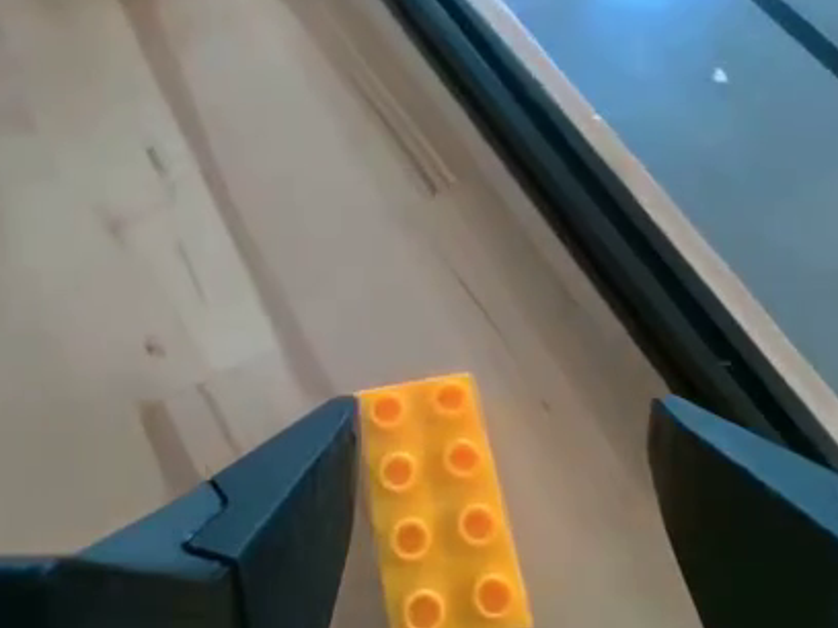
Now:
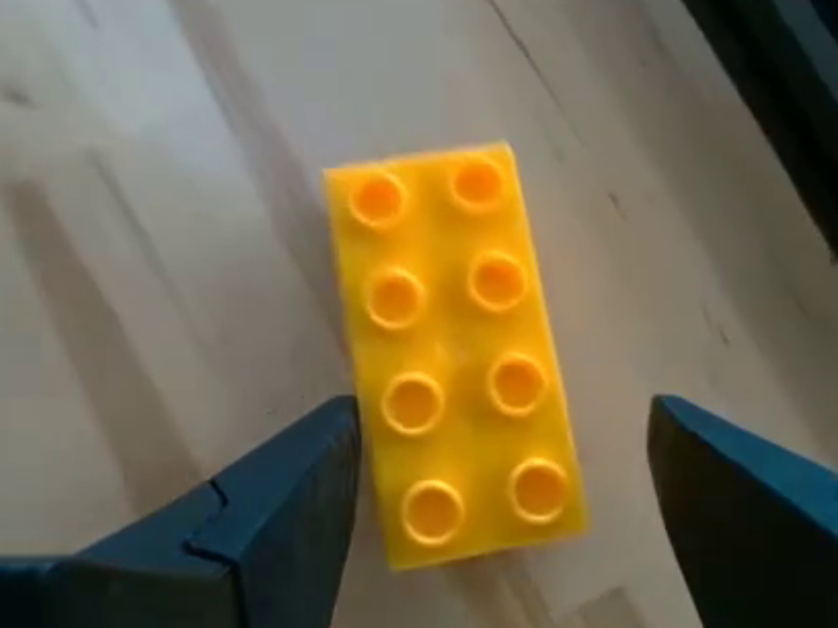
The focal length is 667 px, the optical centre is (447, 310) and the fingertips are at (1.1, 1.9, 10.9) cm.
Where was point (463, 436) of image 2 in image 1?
[444, 559]
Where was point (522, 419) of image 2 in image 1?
[482, 548]
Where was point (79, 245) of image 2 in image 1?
[187, 443]
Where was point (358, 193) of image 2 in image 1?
[375, 406]
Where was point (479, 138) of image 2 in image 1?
[452, 371]
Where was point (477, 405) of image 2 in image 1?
[452, 538]
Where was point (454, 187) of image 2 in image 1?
[436, 400]
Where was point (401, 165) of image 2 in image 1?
[401, 387]
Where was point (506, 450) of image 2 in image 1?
[472, 569]
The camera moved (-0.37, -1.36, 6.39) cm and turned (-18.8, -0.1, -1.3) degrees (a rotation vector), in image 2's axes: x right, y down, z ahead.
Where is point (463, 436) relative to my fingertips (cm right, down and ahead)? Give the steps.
Same point in image 1: (444, 559)
Lens distortion: small
With the camera's turn undone = (444, 559) rotated by (18.8, 0.1, 1.3) degrees = (442, 329)
Disparity in y = 329 - 436 = -107 px
Pixels from centre = 329 - 310 = 19 px
Depth = (focal length * move down - pixels from centre * move ahead) / disparity = (667 * (-1.36) - 19 * 6.39) / (-107) = (-907.12 - 121.41) / (-107) = -1028.53 / (-107) = 9.6 cm
Right of the camera = (x - centre x) * depth / focal length = (463 - 447) * 9.6 / 667 = 0.2 cm
Down from the camera = (y - centre y) * depth / focal length = (436 - 310) * 9.6 / 667 = 1.8 cm
Offset = (right, down, depth) - fingertips = (0.2, 1.8, 9.6) - (1.1, 1.9, 10.9) = (-0.9, -0.1, -1.3) cm
Would closing now pinch that exact spot? yes
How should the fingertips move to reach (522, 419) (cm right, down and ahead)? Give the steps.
Same point in image 1: (482, 548)
Lens distortion: small
With the camera's turn undone = (482, 548) rotated by (18.8, 0.1, 1.3) degrees = (478, 320)
Disparity in y = 320 - 419 = -99 px
Pixels from centre = 320 - 310 = 10 px
Depth = (focal length * move down - pixels from centre * move ahead) / disparity = (667 * (-1.36) - 10 * 6.39) / (-99) = (-907.12 - 63.9) / (-99) = -971.02 / (-99) = 9.8 cm
Right of the camera = (x - centre x) * depth / focal length = (522 - 447) * 9.8 / 667 = 1.1 cm
Down from the camera = (y - centre y) * depth / focal length = (419 - 310) * 9.8 / 667 = 1.6 cm
Offset = (right, down, depth) - fingertips = (1.1, 1.6, 9.8) - (1.1, 1.9, 10.9) = (0.0, -0.3, -1.1) cm
Would closing now pinch that exact spot? yes
